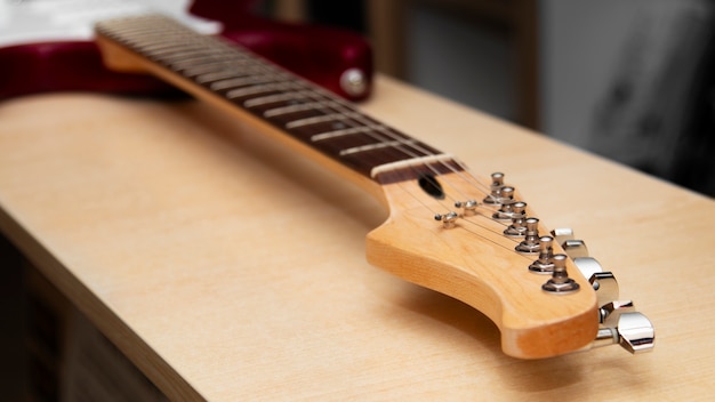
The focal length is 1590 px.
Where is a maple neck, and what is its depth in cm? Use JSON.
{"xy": [279, 98], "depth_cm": 90.0}
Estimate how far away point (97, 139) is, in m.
0.976
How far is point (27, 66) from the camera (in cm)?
107.2
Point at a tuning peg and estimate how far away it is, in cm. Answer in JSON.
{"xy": [628, 334], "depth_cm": 63.8}
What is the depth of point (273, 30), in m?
1.105
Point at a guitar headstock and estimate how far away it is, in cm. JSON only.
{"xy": [497, 264], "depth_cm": 65.7}
